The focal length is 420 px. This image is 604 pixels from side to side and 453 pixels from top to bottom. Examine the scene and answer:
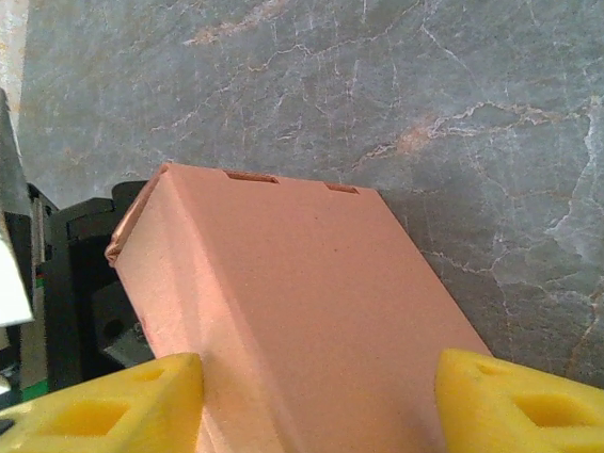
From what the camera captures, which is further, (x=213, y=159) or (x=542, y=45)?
(x=213, y=159)

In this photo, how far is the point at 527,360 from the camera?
0.140 metres

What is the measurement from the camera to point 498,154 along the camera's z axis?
14.4cm

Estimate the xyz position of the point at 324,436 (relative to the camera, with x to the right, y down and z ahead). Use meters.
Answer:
(0.005, 0.041, 0.083)

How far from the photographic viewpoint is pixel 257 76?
0.746ft

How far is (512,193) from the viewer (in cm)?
14.1

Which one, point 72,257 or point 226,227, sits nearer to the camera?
point 226,227

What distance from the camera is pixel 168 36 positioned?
0.949ft

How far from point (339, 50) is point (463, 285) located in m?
0.117

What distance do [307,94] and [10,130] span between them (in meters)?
0.134

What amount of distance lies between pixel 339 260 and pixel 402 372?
3.6 cm

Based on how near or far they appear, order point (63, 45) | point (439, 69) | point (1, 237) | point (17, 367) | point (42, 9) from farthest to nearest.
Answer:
point (42, 9) → point (63, 45) → point (439, 69) → point (17, 367) → point (1, 237)

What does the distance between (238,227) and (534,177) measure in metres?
0.100

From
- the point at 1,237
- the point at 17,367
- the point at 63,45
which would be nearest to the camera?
the point at 1,237

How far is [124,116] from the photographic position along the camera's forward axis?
33.5cm

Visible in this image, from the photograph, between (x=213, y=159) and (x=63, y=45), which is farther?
(x=63, y=45)

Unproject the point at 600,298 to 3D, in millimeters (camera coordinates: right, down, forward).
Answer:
(92, 22, 125)

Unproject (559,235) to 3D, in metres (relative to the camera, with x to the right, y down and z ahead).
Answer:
(0.084, 0.003, 0.132)

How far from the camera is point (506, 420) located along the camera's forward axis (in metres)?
0.063

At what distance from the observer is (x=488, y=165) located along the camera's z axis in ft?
0.481

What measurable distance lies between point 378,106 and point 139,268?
0.389ft

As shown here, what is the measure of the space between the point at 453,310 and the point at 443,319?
0.034 ft

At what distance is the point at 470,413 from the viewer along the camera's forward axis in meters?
0.076
